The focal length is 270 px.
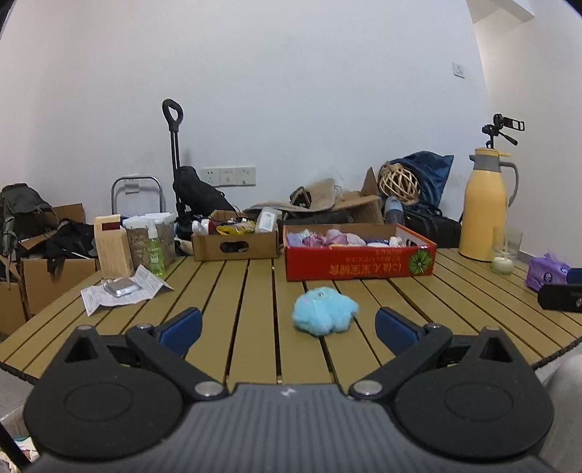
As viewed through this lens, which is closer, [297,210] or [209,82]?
[297,210]

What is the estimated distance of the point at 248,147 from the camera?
3.908 feet

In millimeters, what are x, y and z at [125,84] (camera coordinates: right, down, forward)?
(-848, -820, 1037)

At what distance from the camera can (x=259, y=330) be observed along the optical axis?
37.2cm

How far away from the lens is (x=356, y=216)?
90.7 cm

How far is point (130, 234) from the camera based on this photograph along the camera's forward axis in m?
0.56

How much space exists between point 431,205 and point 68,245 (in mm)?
1453

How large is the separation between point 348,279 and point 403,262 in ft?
0.41

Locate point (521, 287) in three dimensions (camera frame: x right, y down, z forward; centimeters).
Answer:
(51.1, 9.9, 43.1)

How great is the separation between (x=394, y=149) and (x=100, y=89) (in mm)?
1594

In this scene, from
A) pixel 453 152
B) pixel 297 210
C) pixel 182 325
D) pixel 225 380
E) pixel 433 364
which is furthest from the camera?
pixel 453 152

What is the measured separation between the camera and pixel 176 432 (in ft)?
0.14

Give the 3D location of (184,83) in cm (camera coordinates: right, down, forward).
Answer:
(-51.1, -77.1, 108.1)

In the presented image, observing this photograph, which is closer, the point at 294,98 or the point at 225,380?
the point at 225,380

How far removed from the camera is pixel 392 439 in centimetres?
4.1

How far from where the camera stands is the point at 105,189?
116.6cm

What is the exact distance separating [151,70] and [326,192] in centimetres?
108.3

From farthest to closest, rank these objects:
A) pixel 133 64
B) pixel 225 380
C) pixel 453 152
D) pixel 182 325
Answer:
pixel 453 152 > pixel 133 64 > pixel 225 380 > pixel 182 325

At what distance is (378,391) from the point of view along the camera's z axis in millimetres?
58

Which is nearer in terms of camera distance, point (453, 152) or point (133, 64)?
point (133, 64)

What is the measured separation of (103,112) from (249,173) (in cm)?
88.6

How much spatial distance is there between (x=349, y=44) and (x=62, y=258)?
1.53m

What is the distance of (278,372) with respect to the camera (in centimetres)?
28.7
